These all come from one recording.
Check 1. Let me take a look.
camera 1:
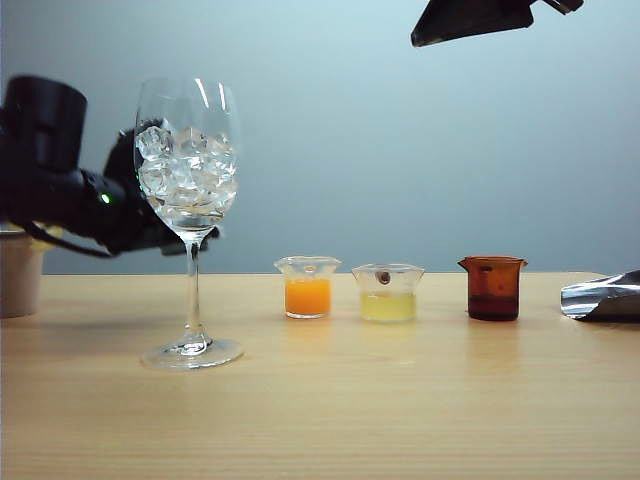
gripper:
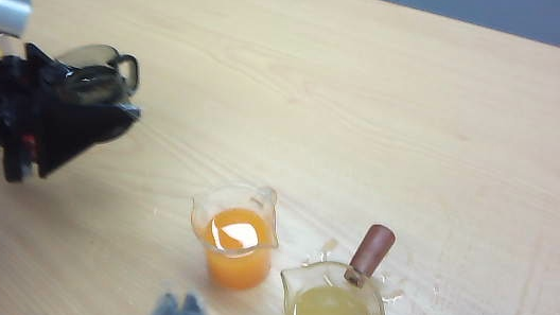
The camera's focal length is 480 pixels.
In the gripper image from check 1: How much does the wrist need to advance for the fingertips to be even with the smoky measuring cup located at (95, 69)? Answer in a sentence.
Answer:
Only counting the approach direction, the smoky measuring cup located at (95, 69) is forward of the fingertip plane by 11.0in.
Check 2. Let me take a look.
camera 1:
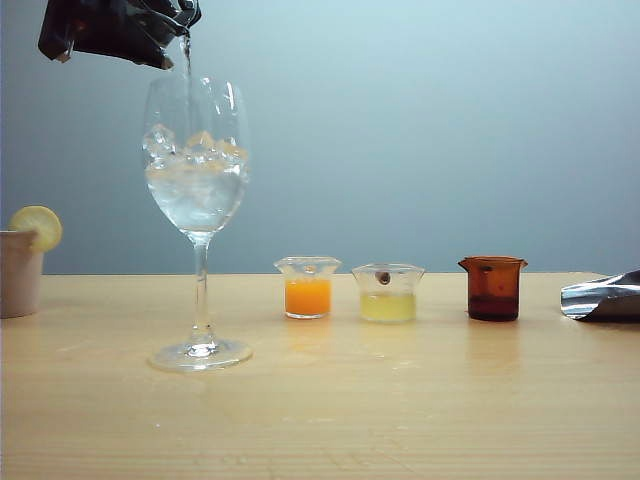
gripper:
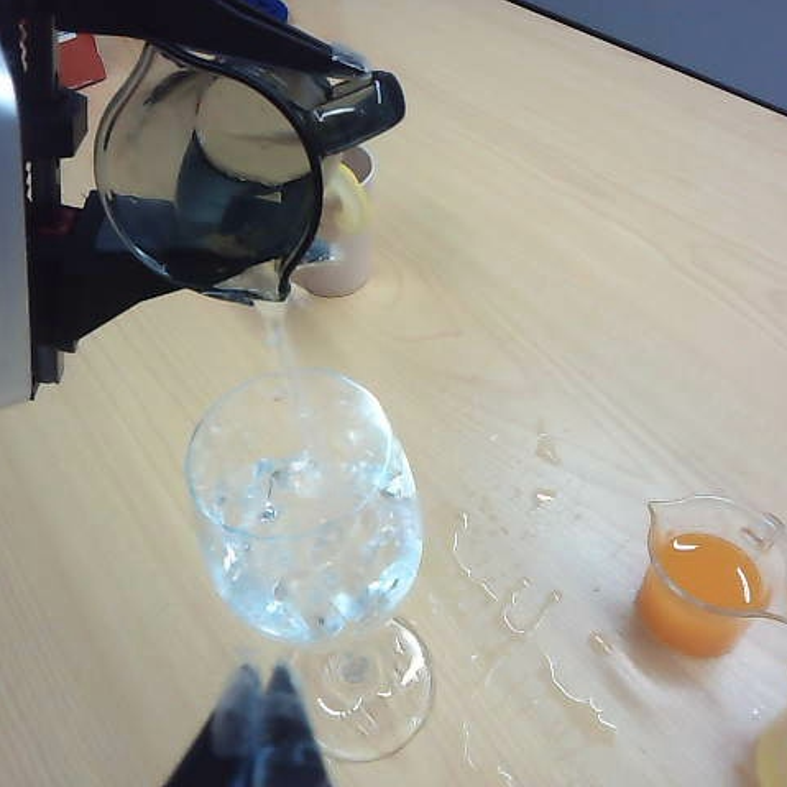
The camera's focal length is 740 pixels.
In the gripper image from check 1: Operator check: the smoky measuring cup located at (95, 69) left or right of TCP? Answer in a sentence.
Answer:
Relative to the end effector, the smoky measuring cup located at (95, 69) falls on the left.
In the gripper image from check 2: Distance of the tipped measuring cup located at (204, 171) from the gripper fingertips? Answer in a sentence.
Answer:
The tipped measuring cup located at (204, 171) is located 5.8in from the end effector's fingertips.
